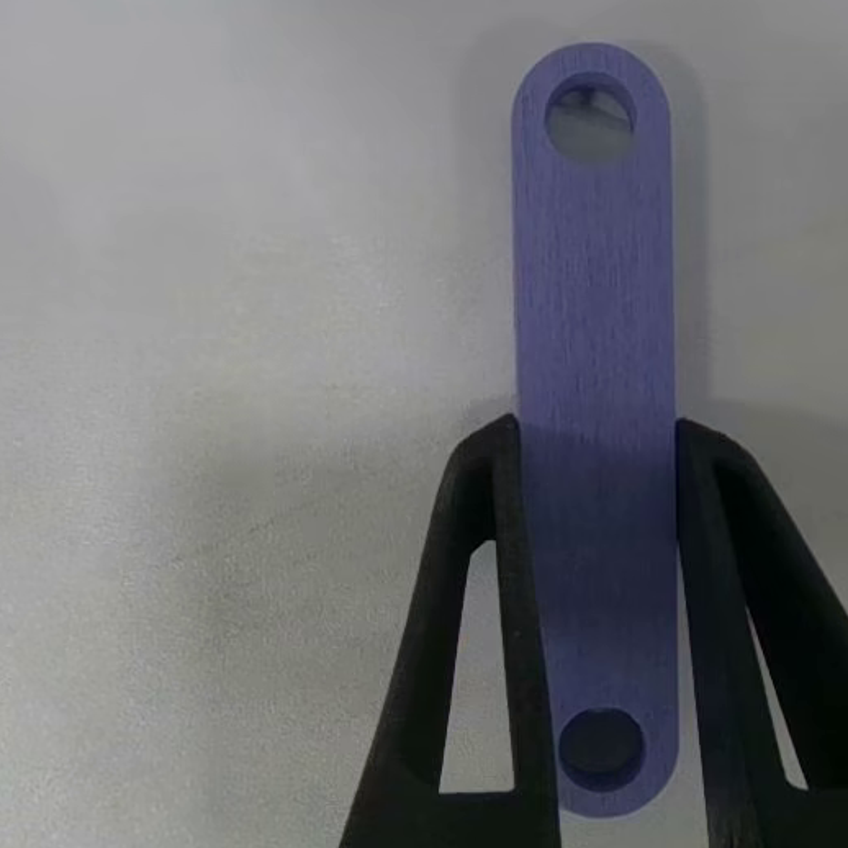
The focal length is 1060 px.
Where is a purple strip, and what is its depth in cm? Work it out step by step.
Pixel: (593, 329)
Edges: (591, 44), (601, 817)
Span in the image = √((601 − 591)² + (817 − 44)²) = 773 px
Actual span ≈ 8.6 cm
Depth = focal length × actual span / span in the image = 1060 × 8.6 / 773 = 11.8 cm
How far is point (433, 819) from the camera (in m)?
0.078
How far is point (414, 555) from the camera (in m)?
0.129
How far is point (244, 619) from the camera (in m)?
0.130
